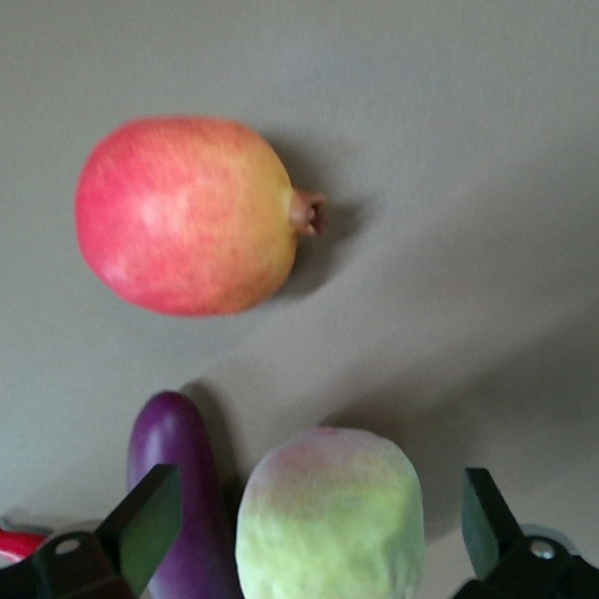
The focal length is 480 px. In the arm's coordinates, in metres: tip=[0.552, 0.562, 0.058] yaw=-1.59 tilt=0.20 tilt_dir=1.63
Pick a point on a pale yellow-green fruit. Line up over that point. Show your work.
Pale yellow-green fruit: pixel (331, 517)
Where the gripper would land: (330, 467)
Offset right in the picture: about 0.003 m
Offset up in the picture: about -0.011 m
Picture right, in the arm's axes = (cos(yaw), sin(yaw)) = (cos(-1.59), sin(-1.59)) = (-0.019, -1.000)
Picture up, in the arm's axes = (-sin(yaw), cos(yaw)) = (1.000, -0.019)
Move = offset right * picture right + offset up * picture up = 0.003 * (-0.019, -1.000) + (-0.011) * (1.000, -0.019) = (-0.011, -0.003) m
New position = tip + move = (0.552, 0.562) + (-0.011, -0.003) = (0.541, 0.559) m
Distance to move = sqrt((-0.011)^2 + (-0.003)^2) = 0.011 m
Lined up to begin with (within 0.02 m)? 0.011 < 0.02, so yes
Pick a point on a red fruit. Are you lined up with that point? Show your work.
Red fruit: pixel (192, 217)
Where the gripper would land: (330, 467)
Offset right in the picture: about -0.038 m
Offset up in the picture: about 0.087 m
Picture right, in the arm's axes = (cos(yaw), sin(yaw)) = (cos(-1.59), sin(-1.59)) = (-0.019, -1.000)
Picture up, in the arm's axes = (-sin(yaw), cos(yaw)) = (1.000, -0.019)
Move = offset right * picture right + offset up * picture up = -0.038 * (-0.019, -1.000) + 0.087 * (1.000, -0.019) = (0.088, 0.036) m
New position = tip + move = (0.552, 0.562) + (0.088, 0.036) = (0.640, 0.598) m
Distance to move = sqrt(0.088^2 + 0.036^2) = 0.095 m
Lined up (within 0.02 m)? 0.095 >= 0.02, so no
